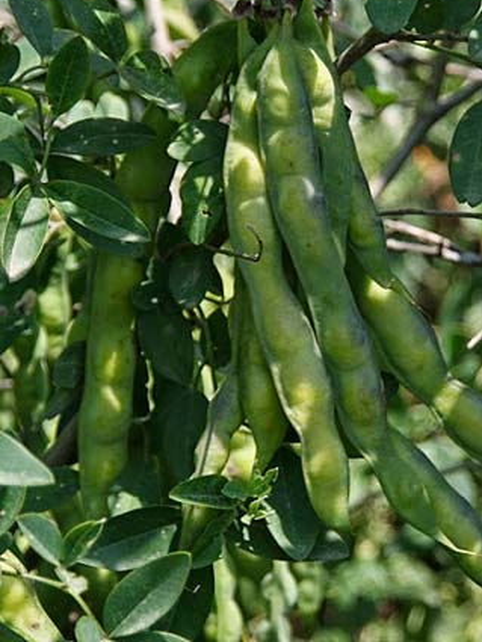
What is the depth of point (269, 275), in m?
0.868
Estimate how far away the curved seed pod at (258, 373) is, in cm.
88.1
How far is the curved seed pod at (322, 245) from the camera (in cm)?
86.7
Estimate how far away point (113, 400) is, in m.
0.926
